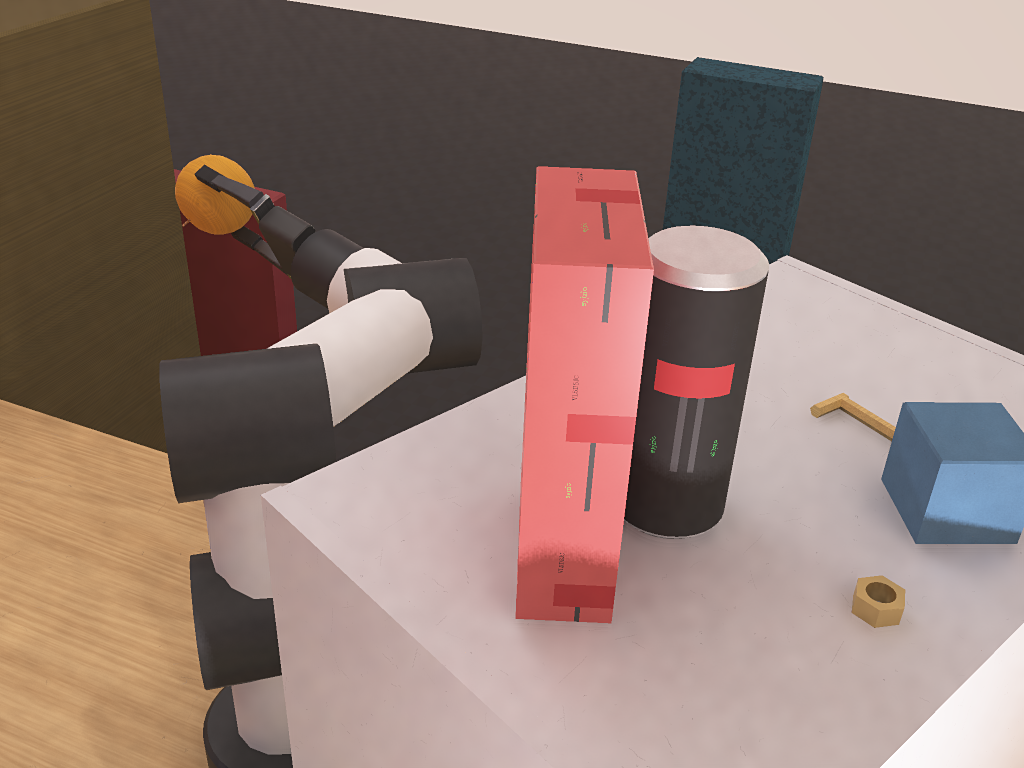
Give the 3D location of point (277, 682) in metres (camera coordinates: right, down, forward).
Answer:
(-0.179, 0.227, 0.808)

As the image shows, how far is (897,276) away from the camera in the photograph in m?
3.129

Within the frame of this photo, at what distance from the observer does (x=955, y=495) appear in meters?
0.468

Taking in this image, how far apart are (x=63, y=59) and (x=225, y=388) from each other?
34.42 inches

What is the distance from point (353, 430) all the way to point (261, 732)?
155.7 centimetres

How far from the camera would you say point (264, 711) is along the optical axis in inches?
32.46

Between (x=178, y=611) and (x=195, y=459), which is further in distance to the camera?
(x=178, y=611)

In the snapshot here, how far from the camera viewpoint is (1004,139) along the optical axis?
13.722ft

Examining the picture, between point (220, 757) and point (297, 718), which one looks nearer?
point (297, 718)

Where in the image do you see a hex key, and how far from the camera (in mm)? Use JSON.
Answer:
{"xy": [855, 413], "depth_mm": 565}

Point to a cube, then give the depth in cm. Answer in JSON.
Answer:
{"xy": [957, 473], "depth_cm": 46.1}

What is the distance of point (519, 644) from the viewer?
0.424 meters

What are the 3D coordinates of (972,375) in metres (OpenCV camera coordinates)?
(0.265, -0.005, 0.610)

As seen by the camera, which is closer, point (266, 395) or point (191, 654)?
point (266, 395)

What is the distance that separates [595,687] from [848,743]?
9.4cm

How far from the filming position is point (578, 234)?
36.6cm

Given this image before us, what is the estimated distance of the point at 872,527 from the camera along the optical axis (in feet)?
1.618

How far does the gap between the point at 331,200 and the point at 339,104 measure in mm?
966

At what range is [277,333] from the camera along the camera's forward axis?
195.4 cm
